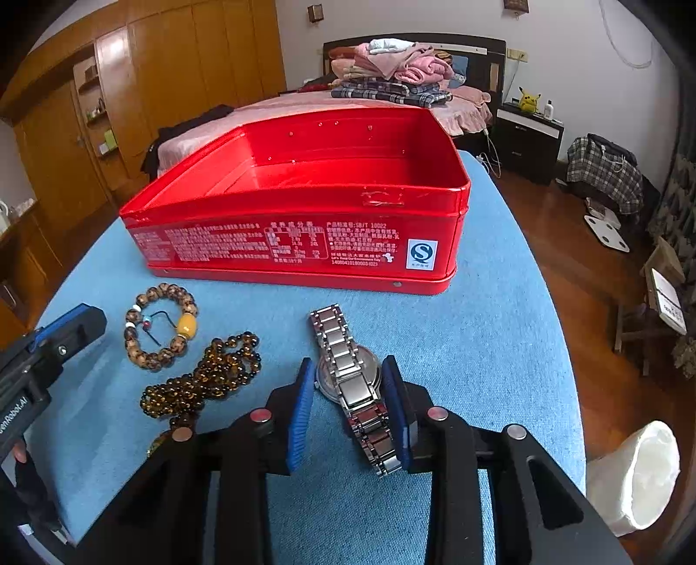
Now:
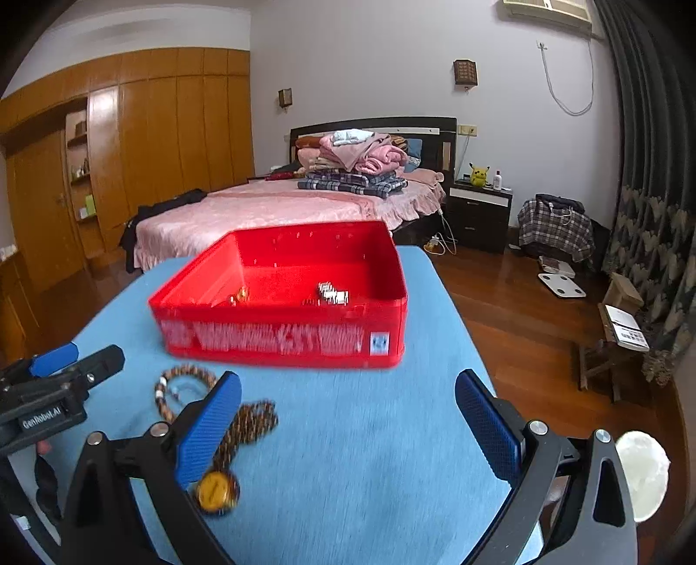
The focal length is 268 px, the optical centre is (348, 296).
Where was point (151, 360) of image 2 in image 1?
[131, 282]
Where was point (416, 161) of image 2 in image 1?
[461, 78]
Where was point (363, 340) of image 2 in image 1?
[396, 249]
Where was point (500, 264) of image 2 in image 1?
[544, 197]
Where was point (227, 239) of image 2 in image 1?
[236, 133]
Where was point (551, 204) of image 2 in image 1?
[604, 147]
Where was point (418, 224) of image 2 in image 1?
[461, 142]
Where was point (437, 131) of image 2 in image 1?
[485, 51]
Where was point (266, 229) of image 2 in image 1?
[281, 118]
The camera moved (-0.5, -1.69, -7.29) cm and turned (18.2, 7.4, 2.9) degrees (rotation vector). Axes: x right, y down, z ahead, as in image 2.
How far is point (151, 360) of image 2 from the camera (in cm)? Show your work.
Match in image 1: (131, 282)
Lens distortion: too large to triangulate
Depth by eye ~ 22.9 cm
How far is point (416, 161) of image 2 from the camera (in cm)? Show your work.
Match in image 1: (461, 78)
Lens distortion: too large to triangulate
Depth by eye ~ 198.0 cm
